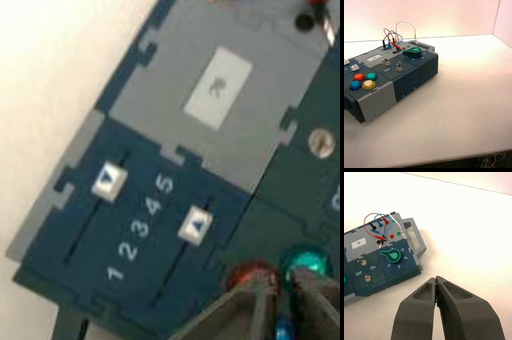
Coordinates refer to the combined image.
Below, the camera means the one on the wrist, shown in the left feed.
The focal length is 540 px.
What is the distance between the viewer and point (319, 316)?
104 millimetres

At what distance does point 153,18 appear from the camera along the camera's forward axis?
1.137ft

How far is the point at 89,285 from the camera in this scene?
0.317 m

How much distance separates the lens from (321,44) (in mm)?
346

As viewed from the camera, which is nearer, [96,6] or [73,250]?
[73,250]

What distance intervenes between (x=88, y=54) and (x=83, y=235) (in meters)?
0.165

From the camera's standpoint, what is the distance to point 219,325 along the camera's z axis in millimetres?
99

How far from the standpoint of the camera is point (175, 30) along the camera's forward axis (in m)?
0.345

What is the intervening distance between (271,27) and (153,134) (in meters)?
0.104

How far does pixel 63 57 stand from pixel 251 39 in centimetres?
15.5

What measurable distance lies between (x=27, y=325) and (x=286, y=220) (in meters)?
0.203

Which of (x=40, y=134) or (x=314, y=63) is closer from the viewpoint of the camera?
(x=314, y=63)

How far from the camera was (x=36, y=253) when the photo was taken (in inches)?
12.62

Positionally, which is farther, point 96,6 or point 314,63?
point 96,6

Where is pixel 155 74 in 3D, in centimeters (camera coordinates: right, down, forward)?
(-0.7, -5.8, 34.0)

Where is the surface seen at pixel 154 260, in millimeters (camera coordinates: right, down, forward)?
(-8, 53, 320)

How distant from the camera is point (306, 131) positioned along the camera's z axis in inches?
13.21
